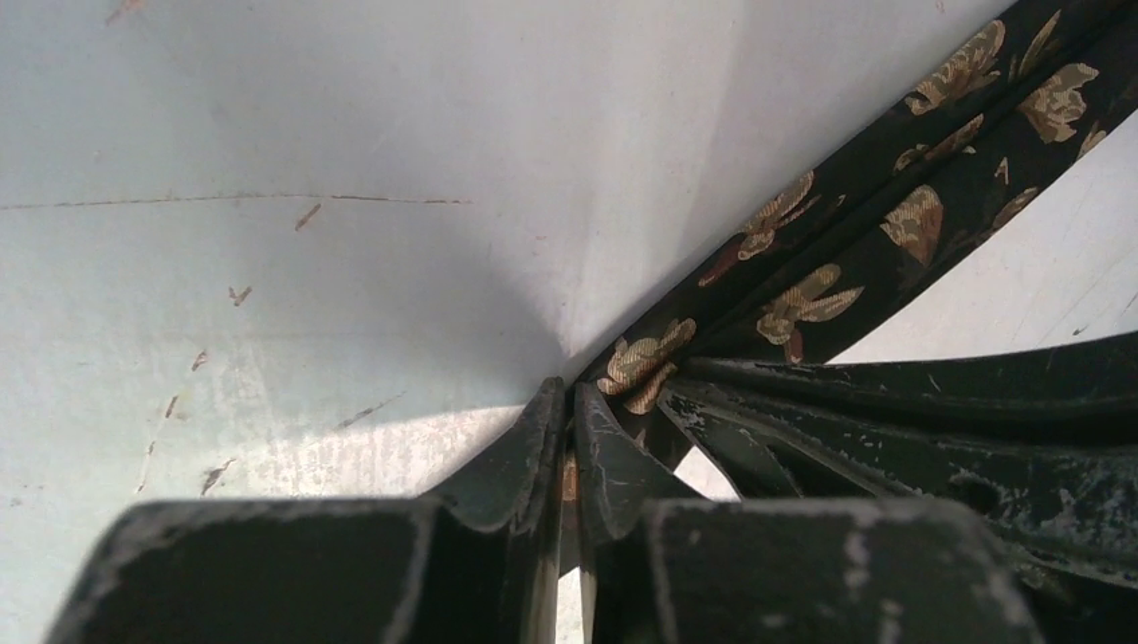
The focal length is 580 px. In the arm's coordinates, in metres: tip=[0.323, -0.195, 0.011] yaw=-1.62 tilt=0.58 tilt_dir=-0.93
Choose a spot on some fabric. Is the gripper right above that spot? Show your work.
Fabric: at (867, 228)
Where the gripper would land: (557, 383)
Error right in the picture ≈ 0.092 m
Error up in the picture ≈ 0.032 m
Picture right, in the arm's axes = (cos(yaw), sin(yaw)) = (cos(-1.62), sin(-1.62)) = (-0.049, -0.999)
Picture up, in the arm's axes = (-sin(yaw), cos(yaw)) = (0.999, -0.049)
Move = error right × picture right + error up × picture up = 0.092 × (-0.049, -0.999) + 0.032 × (0.999, -0.049) = (0.027, -0.093) m
New position = tip + move = (0.323, -0.195) + (0.027, -0.093) = (0.350, -0.288) m
Distance to move = √(0.027² + (-0.093)²) = 0.097 m
Lined up (within 0.02 m)? 0.097 ≥ 0.02, so no
